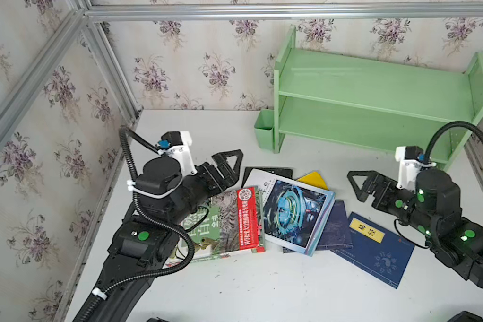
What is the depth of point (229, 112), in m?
1.248
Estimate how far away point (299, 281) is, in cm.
85.6
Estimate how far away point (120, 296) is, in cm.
45.8
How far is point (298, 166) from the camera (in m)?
1.071
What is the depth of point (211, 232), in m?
0.893
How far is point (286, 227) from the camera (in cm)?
90.1
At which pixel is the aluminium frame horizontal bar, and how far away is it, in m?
(231, 11), 1.018 m
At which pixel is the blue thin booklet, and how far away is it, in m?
(385, 255), 0.892 m
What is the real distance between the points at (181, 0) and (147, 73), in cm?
30.0
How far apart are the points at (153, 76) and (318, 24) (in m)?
0.586
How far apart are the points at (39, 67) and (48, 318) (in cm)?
58.5
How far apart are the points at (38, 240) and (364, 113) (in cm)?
82.8
